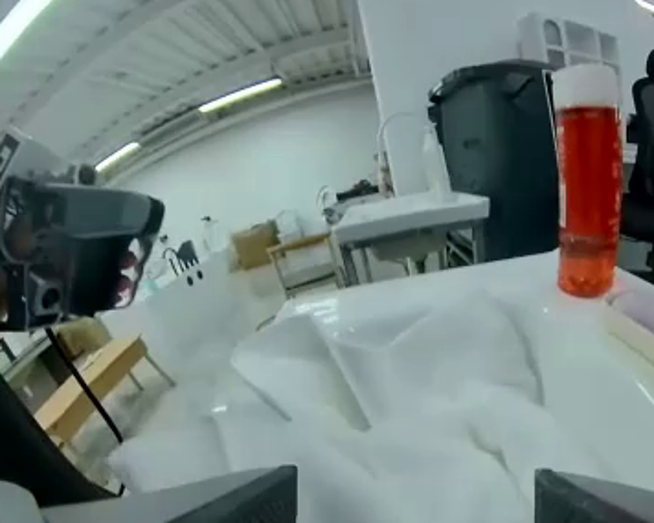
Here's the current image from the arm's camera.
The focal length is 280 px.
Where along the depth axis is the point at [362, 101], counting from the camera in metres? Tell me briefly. Roughly 4.71 m from the viewpoint.
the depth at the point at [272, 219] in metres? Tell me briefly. That's 5.39 m.
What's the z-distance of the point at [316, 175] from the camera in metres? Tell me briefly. Its depth is about 5.13 m.
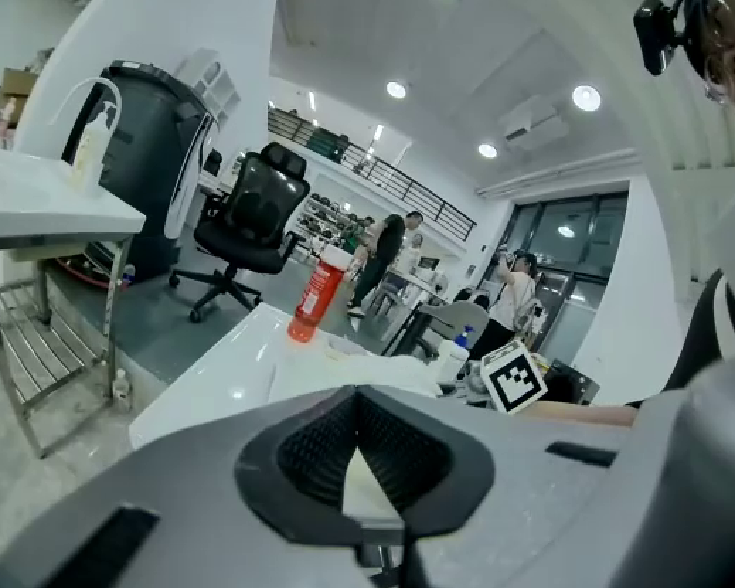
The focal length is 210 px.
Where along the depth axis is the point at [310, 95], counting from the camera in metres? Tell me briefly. Roughly 4.57 m from the viewpoint.
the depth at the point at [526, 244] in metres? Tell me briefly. That's 4.74 m.
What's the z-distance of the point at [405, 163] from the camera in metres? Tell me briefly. Its depth is about 5.83 m.
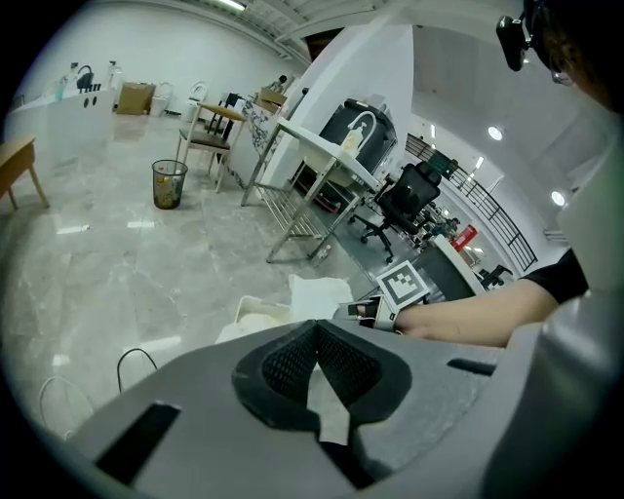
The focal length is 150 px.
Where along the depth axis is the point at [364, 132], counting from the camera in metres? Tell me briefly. Roughly 1.07 m from the viewpoint.
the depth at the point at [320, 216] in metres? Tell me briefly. That's 1.26 m.
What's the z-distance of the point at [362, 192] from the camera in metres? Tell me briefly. Its depth is about 0.95 m.
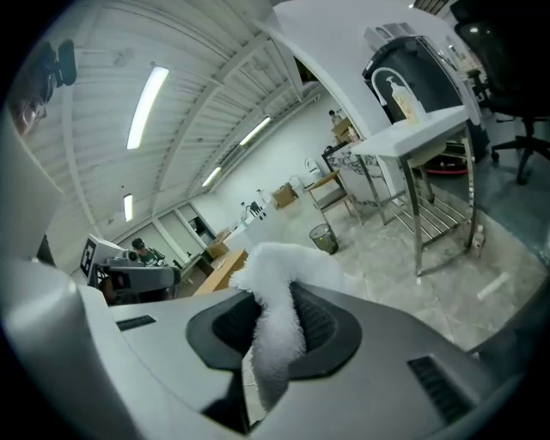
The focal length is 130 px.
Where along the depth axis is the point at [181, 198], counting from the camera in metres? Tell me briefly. Roughly 4.47 m from the viewpoint.
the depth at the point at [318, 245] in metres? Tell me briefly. That's 1.28 m.
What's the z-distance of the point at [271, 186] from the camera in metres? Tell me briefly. Its depth is about 5.16 m.
